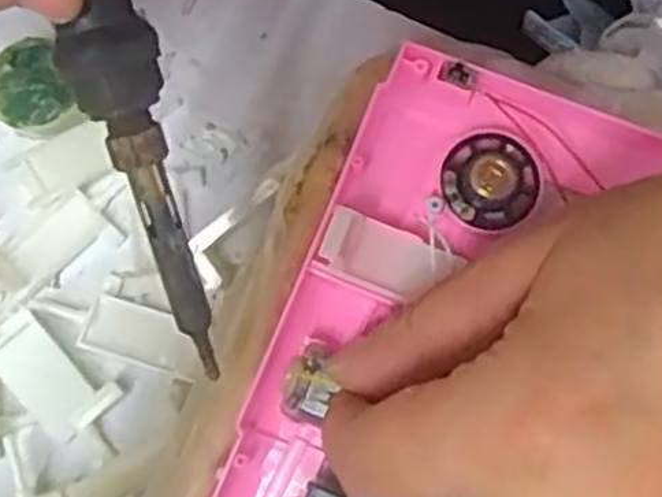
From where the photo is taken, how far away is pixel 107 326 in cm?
28.6

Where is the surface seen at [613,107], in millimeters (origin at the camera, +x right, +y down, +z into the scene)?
(85, -43, 263)

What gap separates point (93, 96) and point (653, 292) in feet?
0.40

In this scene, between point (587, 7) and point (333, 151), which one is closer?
point (333, 151)

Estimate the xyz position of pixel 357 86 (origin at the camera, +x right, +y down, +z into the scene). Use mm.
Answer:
(8, -50, 268)

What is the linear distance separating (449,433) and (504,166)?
3.81 inches

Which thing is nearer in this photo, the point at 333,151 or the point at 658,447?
the point at 658,447

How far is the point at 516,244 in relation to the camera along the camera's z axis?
0.20 m

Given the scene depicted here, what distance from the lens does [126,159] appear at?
197 millimetres

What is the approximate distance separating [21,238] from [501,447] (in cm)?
19.0

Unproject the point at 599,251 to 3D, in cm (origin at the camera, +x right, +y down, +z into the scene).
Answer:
(5.5, 0.0, 18.2)

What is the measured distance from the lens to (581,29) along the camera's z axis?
0.38 meters

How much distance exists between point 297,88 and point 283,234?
0.07 m

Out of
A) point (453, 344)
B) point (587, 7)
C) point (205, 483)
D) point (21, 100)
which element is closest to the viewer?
point (453, 344)

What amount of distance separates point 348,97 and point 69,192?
99 mm

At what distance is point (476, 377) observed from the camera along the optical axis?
0.18m

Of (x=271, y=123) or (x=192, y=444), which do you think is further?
(x=271, y=123)

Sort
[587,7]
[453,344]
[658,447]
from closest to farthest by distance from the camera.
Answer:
[658,447] → [453,344] → [587,7]

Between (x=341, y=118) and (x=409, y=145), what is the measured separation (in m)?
0.02

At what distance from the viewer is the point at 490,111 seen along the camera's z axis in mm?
260

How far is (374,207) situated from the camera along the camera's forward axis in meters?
0.27

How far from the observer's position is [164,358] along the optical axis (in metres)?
0.29

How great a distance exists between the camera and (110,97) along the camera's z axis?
0.19m
